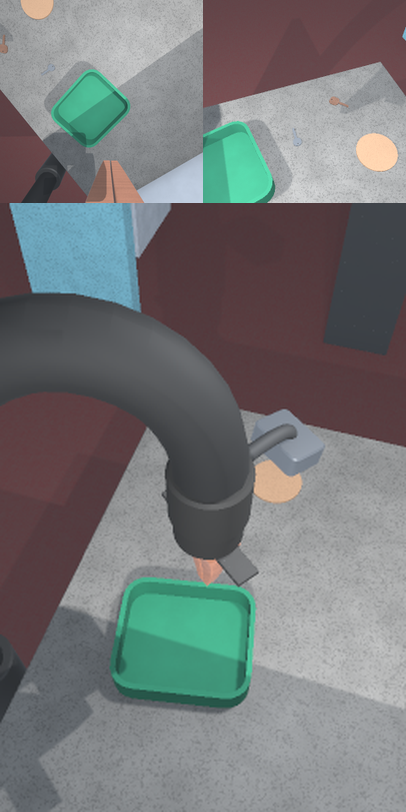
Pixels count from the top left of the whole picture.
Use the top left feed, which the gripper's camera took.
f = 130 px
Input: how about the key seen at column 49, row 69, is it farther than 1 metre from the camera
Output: No.
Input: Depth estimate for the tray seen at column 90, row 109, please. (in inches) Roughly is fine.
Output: 17
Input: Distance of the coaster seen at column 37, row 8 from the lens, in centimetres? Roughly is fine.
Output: 39
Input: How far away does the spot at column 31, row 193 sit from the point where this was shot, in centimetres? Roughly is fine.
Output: 37
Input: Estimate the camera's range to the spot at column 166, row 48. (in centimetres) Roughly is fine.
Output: 40
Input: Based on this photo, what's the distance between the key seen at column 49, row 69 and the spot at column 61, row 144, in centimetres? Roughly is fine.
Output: 25
